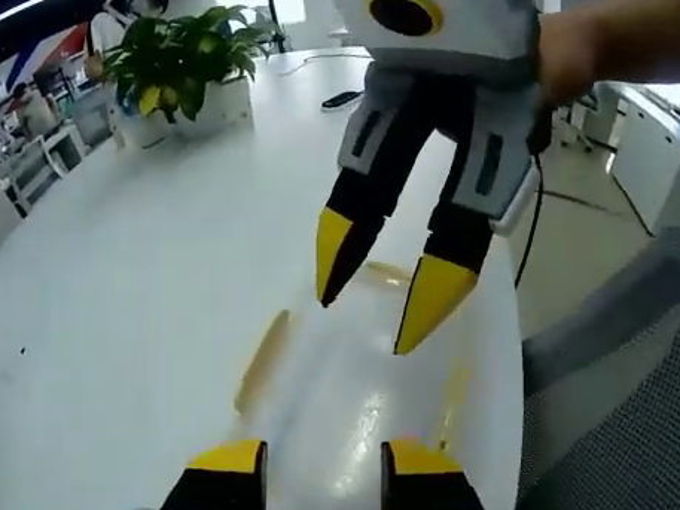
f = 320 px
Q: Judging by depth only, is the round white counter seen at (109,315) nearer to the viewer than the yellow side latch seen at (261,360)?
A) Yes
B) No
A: B) No
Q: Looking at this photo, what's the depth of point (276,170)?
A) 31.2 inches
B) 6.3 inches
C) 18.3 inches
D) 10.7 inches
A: C) 18.3 inches
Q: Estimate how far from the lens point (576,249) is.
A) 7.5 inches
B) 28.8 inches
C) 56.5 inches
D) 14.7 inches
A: C) 56.5 inches
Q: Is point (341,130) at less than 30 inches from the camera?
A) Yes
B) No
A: A) Yes
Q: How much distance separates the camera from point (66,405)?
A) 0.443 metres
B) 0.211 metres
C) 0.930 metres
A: B) 0.211 metres
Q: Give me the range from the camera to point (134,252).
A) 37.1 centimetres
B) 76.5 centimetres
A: A) 37.1 centimetres
